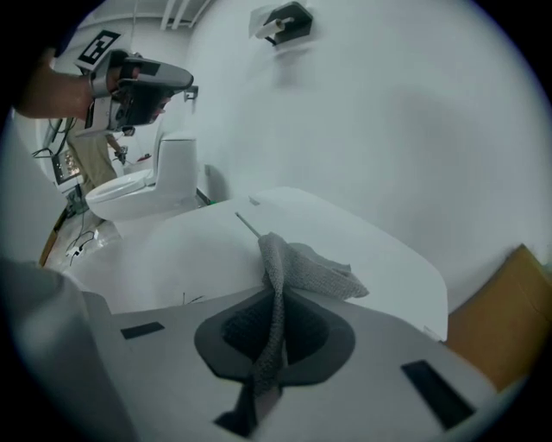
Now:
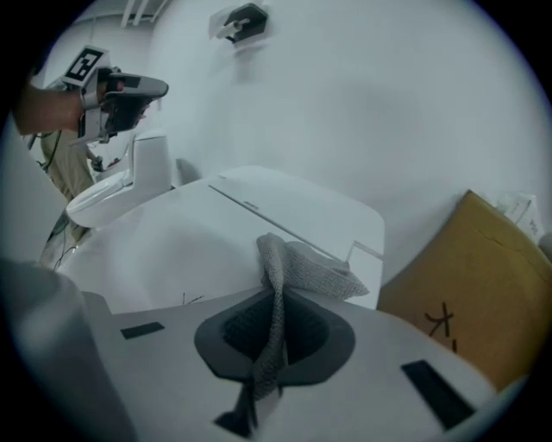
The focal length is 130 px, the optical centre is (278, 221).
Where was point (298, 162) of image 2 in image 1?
[346, 190]
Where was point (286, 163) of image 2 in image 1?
[330, 189]
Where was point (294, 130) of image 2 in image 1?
[345, 151]
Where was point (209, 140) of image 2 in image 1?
[241, 150]
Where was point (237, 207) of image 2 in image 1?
hidden
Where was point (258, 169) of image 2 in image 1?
[298, 195]
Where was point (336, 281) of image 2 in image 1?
on the gripper
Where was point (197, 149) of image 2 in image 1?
[227, 158]
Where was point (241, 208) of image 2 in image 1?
hidden
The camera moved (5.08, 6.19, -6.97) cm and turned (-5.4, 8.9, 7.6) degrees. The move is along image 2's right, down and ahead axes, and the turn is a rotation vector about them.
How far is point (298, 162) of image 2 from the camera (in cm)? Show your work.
Match in image 1: (346, 190)
Lens distortion: too large to triangulate
Depth by eye ~ 41.5 cm
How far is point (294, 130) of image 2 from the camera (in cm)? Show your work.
Match in image 1: (345, 151)
Lens distortion: too large to triangulate
Depth by eye ~ 36.8 cm
